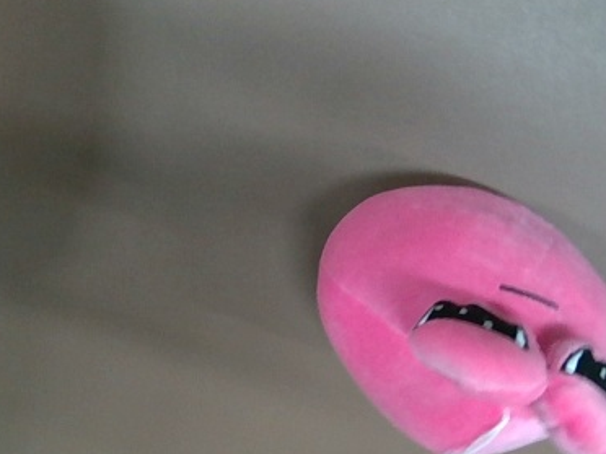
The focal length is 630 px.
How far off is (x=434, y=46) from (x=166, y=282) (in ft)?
0.842

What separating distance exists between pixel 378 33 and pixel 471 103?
7.3 centimetres

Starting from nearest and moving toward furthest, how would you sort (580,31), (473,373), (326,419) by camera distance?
(473,373) < (580,31) < (326,419)

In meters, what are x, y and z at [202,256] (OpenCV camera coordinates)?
(-0.073, 0.022, 0.473)

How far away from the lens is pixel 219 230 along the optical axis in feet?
1.521

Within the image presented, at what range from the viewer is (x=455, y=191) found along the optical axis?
38.8cm

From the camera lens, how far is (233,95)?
0.434 metres

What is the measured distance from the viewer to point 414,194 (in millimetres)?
377

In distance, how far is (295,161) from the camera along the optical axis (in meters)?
0.437

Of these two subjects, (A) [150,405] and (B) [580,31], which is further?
(A) [150,405]

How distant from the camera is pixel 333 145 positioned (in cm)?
42.9

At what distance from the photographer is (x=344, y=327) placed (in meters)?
0.357

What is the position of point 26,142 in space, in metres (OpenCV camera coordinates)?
(-0.199, -0.060, 0.476)

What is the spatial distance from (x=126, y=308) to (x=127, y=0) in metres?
0.223

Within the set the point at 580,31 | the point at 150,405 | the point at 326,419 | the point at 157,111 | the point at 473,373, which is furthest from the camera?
the point at 150,405

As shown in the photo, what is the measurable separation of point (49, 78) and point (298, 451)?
336 millimetres

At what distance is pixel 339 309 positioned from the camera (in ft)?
1.179

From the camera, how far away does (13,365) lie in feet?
1.765

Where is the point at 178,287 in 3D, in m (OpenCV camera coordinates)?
(-0.094, 0.046, 0.485)

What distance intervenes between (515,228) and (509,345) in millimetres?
93

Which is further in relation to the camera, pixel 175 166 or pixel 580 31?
pixel 175 166

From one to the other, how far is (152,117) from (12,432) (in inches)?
12.51

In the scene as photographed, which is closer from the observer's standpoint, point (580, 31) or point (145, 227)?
point (580, 31)
